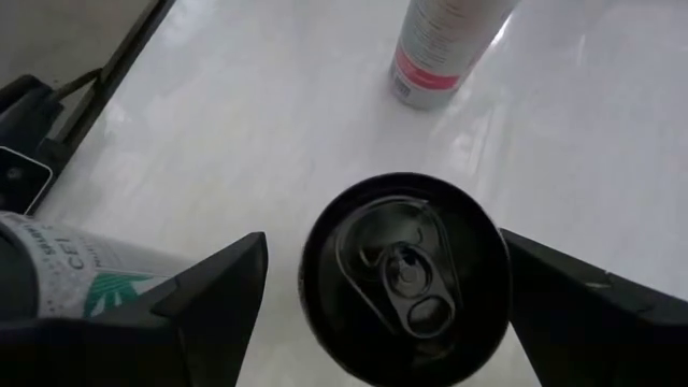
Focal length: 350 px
Does the can near (x=75, y=273) come before or after the image centre in a left-to-right scan? Answer: before
To centre the can near (x=75, y=273) in the photo, should the can near (x=75, y=273) be slid left or right, as seen from the camera? Answer: right
Would the NumPy slice img[:, :img.shape[1] // 2] include the white canned beverage near (x=449, y=28)? Answer: no
Looking through the wrist camera, on which side of the gripper would you not find the white canned beverage near (x=449, y=28): left or right? Answer: left
